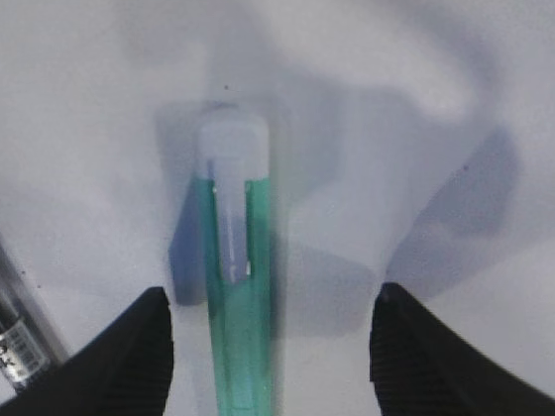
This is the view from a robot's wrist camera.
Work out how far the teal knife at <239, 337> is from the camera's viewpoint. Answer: 0.121 meters
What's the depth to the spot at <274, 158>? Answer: 0.108 meters
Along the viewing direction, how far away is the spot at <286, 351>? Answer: 0.136 meters
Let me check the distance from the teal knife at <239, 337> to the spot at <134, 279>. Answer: 0.031 meters
